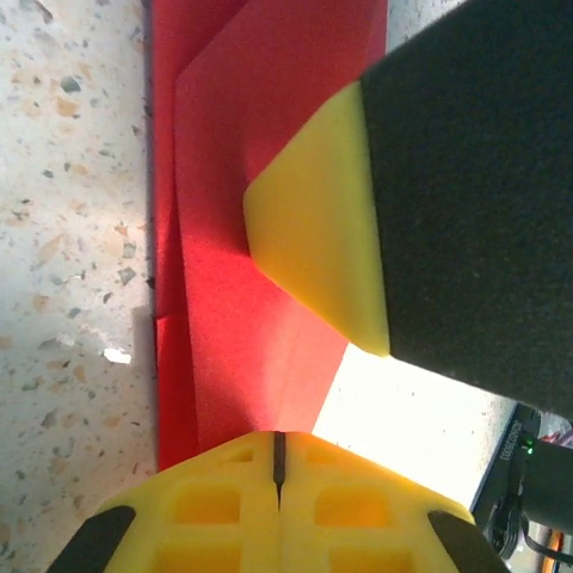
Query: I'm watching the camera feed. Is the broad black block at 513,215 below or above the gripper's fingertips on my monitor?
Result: above
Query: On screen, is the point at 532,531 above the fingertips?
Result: no
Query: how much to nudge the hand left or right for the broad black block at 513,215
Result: 26 mm to the right
